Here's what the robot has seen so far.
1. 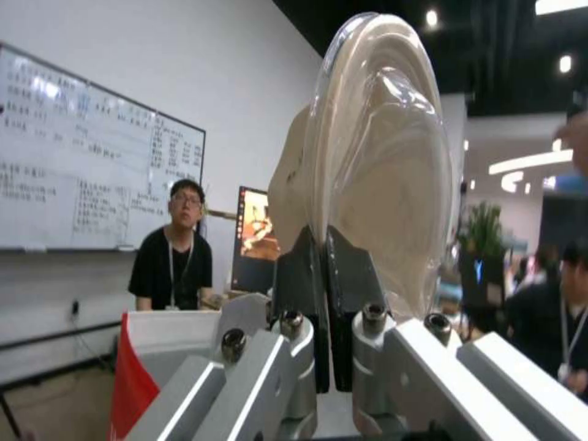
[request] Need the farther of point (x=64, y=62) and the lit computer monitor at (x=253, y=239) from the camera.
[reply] point (x=64, y=62)
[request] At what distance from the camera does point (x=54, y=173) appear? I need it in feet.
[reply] approximately 6.2 feet
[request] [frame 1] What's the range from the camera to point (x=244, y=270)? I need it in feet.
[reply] approximately 3.7 feet
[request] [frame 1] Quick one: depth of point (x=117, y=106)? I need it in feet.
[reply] approximately 7.0 feet
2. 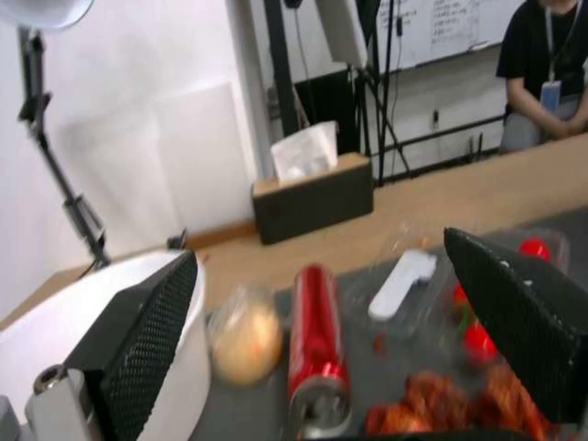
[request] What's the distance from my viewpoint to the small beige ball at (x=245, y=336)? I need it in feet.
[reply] approximately 1.0 feet
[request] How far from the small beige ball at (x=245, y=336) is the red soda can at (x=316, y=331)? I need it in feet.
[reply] approximately 0.3 feet
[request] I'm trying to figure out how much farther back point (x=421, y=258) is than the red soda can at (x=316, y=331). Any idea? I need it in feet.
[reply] approximately 0.4 feet
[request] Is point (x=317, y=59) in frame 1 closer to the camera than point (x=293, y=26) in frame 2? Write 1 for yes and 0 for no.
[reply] 0
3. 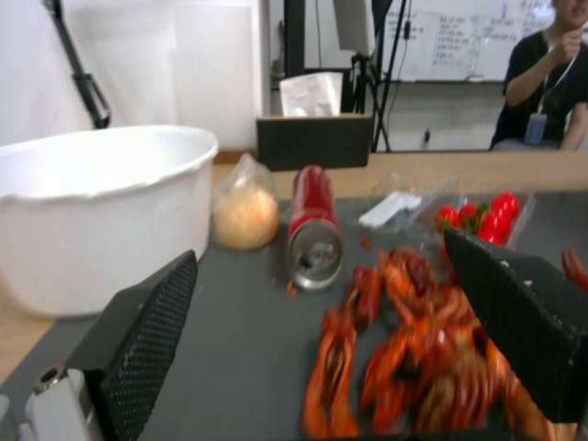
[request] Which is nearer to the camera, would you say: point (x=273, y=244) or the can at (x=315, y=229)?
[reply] the can at (x=315, y=229)
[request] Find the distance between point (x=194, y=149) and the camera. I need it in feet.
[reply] approximately 1.2 feet
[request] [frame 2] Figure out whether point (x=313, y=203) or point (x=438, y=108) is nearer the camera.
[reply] point (x=313, y=203)
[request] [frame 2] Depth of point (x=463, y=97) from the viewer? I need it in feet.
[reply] approximately 8.1 feet
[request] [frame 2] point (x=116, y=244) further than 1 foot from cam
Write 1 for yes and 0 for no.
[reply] 1
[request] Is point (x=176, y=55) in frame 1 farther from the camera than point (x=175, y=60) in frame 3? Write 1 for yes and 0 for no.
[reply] 1
